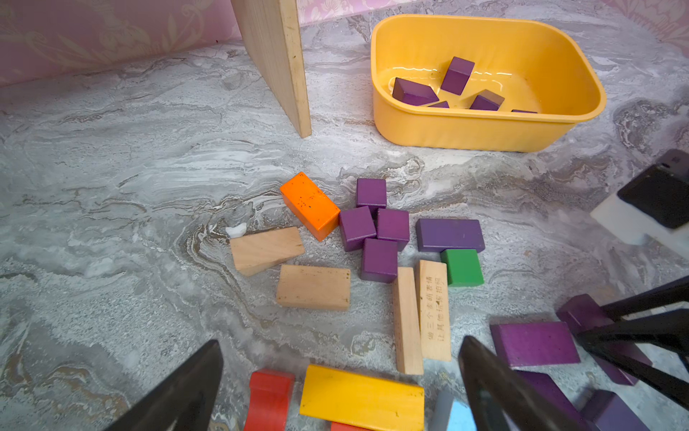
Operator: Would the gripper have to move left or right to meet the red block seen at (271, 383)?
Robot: From what I can see, left.
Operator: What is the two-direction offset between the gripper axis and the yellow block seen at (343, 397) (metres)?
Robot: It's 0.001 m right and 0.107 m down in the gripper's frame.
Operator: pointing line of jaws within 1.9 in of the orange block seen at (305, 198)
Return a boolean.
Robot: true
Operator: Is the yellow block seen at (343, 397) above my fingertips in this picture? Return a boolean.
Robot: False.
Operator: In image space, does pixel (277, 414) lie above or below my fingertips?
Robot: In the image, pixel (277, 414) is below the fingertips.
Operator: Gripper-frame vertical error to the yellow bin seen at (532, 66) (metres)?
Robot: For the arm to point straight at the yellow bin seen at (532, 66), its up/down shift in the tool frame is 0.105 m up.
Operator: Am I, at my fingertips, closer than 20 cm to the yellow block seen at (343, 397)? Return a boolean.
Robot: true
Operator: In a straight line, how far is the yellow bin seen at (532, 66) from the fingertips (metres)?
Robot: 0.424 m.
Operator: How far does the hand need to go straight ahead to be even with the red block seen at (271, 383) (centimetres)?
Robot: 3.8 cm forward.
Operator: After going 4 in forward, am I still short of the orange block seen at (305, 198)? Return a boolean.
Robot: true
